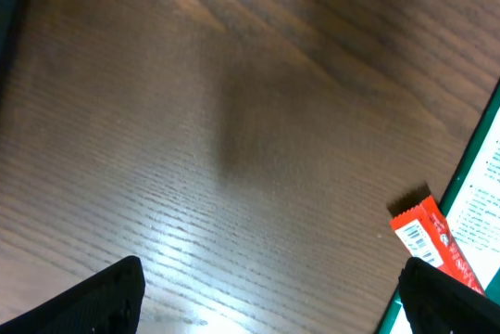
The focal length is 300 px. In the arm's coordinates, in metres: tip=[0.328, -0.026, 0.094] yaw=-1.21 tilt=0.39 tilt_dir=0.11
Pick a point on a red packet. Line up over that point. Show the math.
Red packet: at (420, 226)
Going straight down, the gripper lands at: (252, 205)
Offset right in the image ~ 0.106 m
Offset up in the image ~ -0.010 m
Image right, in the arm's axes = (cos(yaw), sin(yaw)) = (cos(-1.21), sin(-1.21)) = (0.353, -0.936)
Image up, in the arm's axes = (-sin(yaw), cos(yaw)) = (0.936, 0.353)
Move = offset right * image right + offset up * image up = 0.106 * (0.353, -0.936) + (-0.010) * (0.936, 0.353) = (0.028, -0.103) m
New position = tip + move = (0.328, -0.026) + (0.028, -0.103) = (0.356, -0.129) m
Distance to move = sqrt(0.028**2 + (-0.103)**2) = 0.107 m
Lined up before the move (within 0.02 m)? 0.107 >= 0.02, so no
